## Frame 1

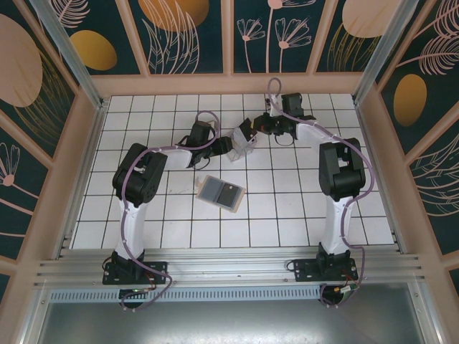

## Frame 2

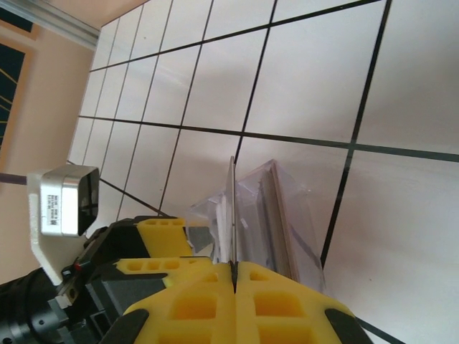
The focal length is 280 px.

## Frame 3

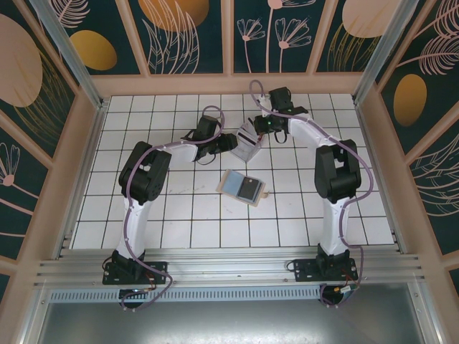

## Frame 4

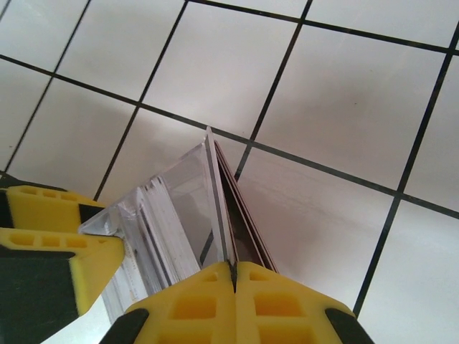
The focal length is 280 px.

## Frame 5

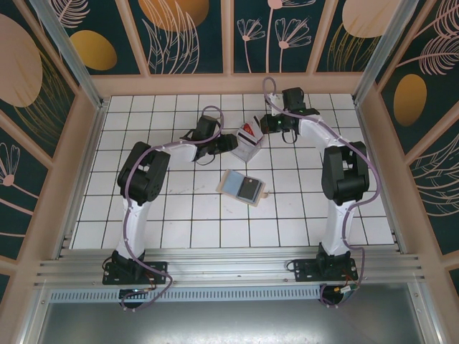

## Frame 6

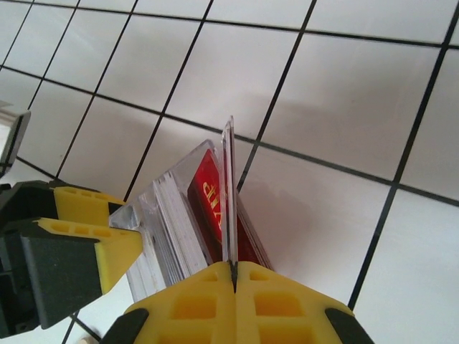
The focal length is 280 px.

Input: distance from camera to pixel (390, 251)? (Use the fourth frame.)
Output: Looks like 169 mm.
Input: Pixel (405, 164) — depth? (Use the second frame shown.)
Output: About 158 mm from the camera.
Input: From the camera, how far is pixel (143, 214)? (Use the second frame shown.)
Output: Maybe 352 mm.
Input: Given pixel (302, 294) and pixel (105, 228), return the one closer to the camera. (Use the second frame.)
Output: It looks like pixel (302, 294) is nearer.
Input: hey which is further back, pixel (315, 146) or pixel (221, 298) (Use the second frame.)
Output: Pixel (315, 146) is deeper.
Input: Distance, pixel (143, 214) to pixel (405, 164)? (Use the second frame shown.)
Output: Just about 288 mm.
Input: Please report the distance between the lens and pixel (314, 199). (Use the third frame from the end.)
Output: Roughly 185 mm.
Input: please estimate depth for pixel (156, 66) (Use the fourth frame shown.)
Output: Its depth is about 234 mm.
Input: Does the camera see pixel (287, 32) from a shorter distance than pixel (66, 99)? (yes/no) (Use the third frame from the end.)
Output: yes
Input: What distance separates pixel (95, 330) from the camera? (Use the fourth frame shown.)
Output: Maybe 203 mm.
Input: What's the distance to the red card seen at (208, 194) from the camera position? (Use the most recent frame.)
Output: Estimated at 157 mm.
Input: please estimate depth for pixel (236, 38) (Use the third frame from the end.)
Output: Approximately 220 mm.
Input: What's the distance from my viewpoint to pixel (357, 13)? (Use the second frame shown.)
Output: That's 193 mm.
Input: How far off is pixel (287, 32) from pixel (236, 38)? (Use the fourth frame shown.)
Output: They're about 39 mm apart.
